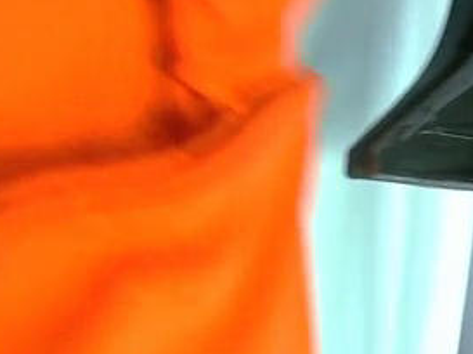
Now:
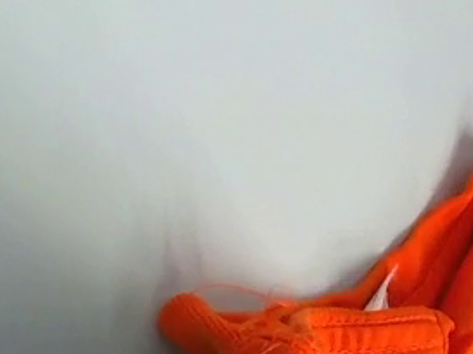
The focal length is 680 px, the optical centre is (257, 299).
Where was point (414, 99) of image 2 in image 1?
out of view
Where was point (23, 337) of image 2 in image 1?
out of view
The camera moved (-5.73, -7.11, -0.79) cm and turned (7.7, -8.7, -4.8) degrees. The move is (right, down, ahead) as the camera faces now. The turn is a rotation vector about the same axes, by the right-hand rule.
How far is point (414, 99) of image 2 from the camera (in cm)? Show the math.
In image 1: out of view, so can't triangulate
Depth ≈ 19.9 cm
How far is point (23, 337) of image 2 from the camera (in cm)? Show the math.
In image 1: out of view, so can't triangulate
Depth ≈ 10.6 cm
